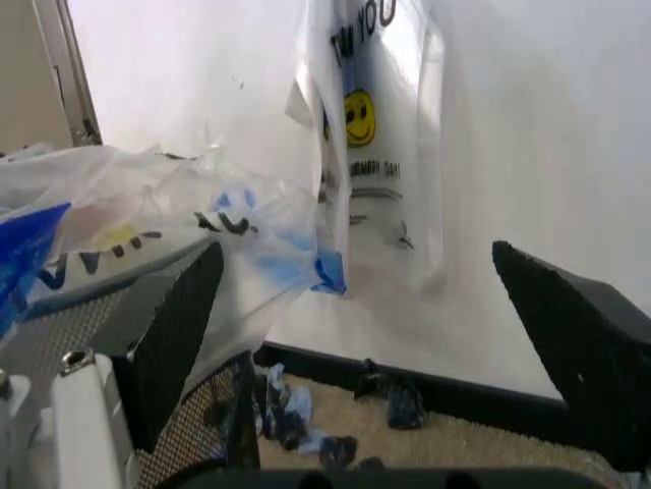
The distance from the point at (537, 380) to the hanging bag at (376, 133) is 344 millimeters.
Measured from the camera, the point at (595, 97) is 362 millimeters away.
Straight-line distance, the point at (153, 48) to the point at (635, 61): 807 millimeters.
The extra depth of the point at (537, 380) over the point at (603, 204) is 80 millimeters.
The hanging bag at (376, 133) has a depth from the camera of 448 millimeters.
